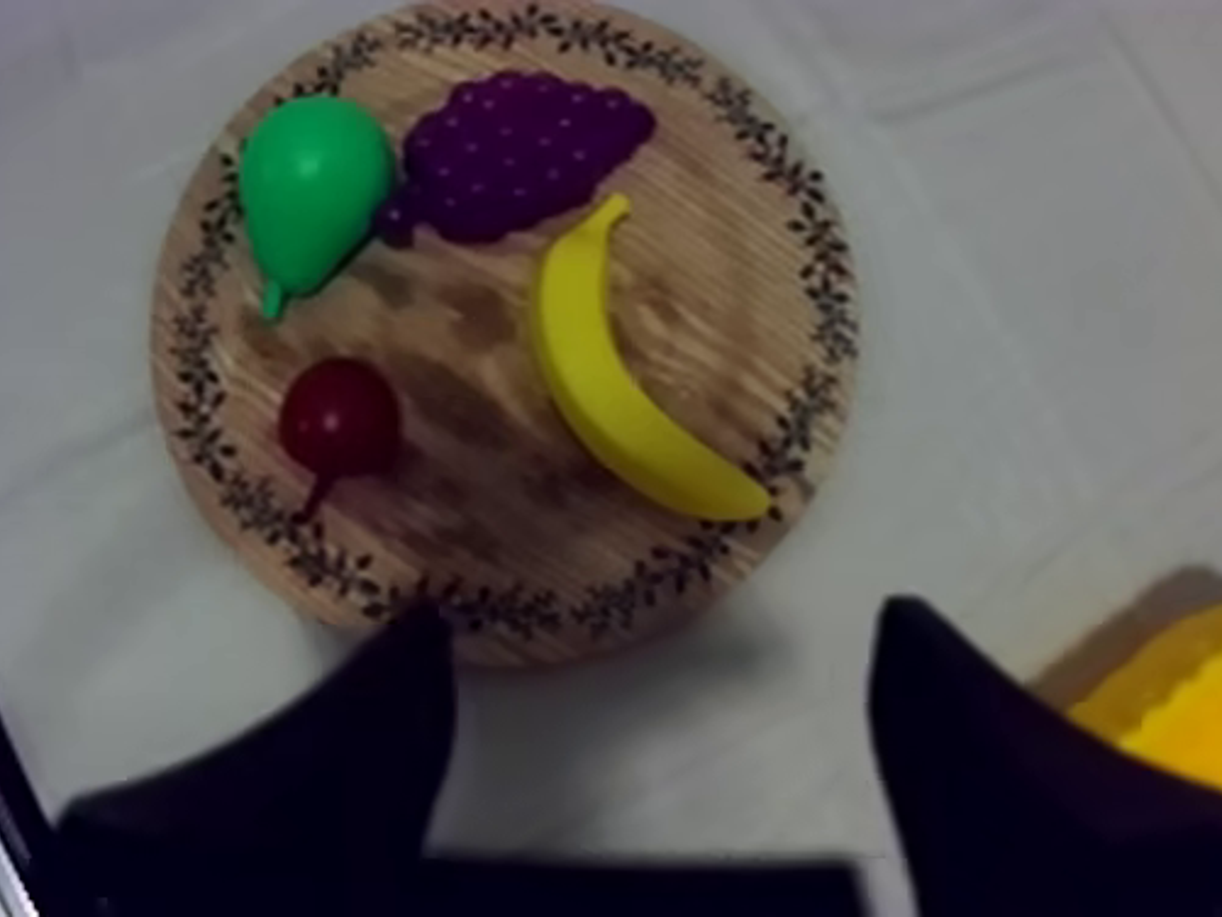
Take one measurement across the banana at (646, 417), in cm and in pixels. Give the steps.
Real size: about 12.2 cm
Edge pixels: (561, 237), (693, 515)
Size in pixels = sqrt((693 - 561)^2 + (515 - 237)^2) = 308 px
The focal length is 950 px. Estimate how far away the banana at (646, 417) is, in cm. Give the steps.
Depth = focal length * real size / size in pixels = 950 * 12.2 / 308 = 37.6 cm
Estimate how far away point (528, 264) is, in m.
0.393
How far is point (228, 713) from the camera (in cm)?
33.9
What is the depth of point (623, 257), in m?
0.402
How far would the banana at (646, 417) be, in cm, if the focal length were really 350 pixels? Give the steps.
Depth = focal length * real size / size in pixels = 350 * 12.2 / 308 = 13.9 cm
